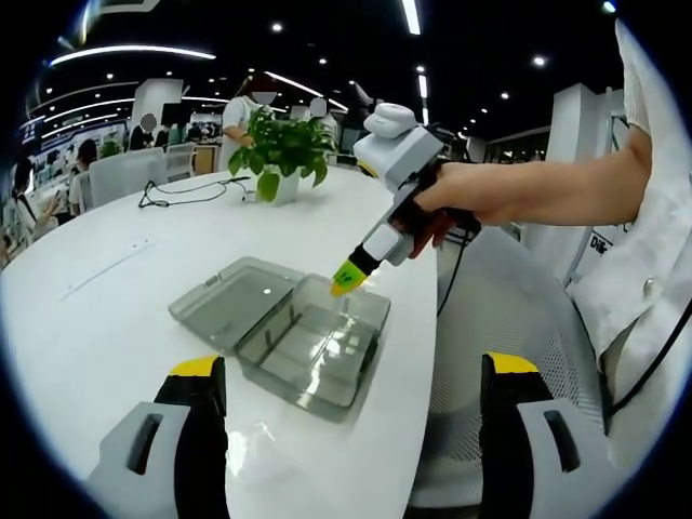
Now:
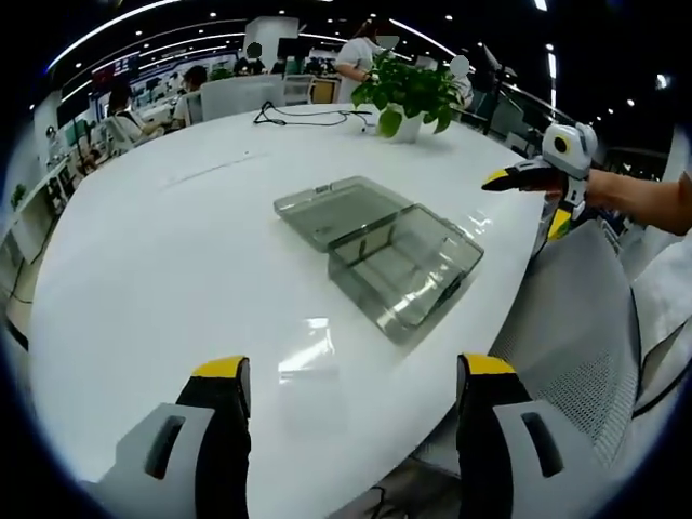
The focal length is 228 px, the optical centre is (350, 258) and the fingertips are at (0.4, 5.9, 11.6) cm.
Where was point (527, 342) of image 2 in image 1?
[461, 375]
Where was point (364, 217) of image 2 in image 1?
[262, 305]
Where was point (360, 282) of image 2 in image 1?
[276, 380]
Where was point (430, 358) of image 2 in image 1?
[376, 423]
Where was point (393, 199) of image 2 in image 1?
[284, 275]
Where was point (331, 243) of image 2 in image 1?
[236, 345]
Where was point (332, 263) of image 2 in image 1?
[243, 365]
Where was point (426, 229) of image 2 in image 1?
[325, 297]
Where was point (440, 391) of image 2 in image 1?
[401, 448]
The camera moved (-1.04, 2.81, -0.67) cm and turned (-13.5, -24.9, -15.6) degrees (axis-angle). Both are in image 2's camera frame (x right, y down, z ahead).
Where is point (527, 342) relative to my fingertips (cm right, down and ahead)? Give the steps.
In image 1: (461, 375)
Lens distortion: too large to triangulate
Depth by eye ≈ 20.0 cm
Right of the camera ≈ 21.3 cm
Down from the camera ≈ 10.1 cm
From the fingertips = (right, down, depth) - fingertips = (21.3, 10.1, 20.0) - (0.4, 5.9, 11.6) = (20.9, 4.2, 8.4) cm
Between the fingers? no
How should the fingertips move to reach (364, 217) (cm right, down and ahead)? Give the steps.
In image 1: (262, 305)
Lens distortion: small
Corrected for the turn = (262, 305) rotated by (13.5, 24.9, 15.6) degrees = (363, 239)
Shift in y = 239 - 217 = 22 px
Pixels from centre = 239 - 258 = -19 px
Depth = (focal length * move down - pixels from centre * move ahead) / shift = (228 * 2.81 - (-19) * (-0.67)) / 22 = (640.68 - 12.73) / 22 = 627.95 / 22 = 28.5 cm
Right of the camera = (x - centre x) * depth / focal length = (364 - 350) * 28.5 / 228 = 1.8 cm
Down from the camera = (y - centre y) * depth / focal length = (217 - 258) * 28.5 / 228 = -5.1 cm
From the fingertips = (right, down, depth) - fingertips = (1.8, -5.1, 28.5) - (0.4, 5.9, 11.6) = (1.4, -11.0, 16.9) cm
Between the fingers? no
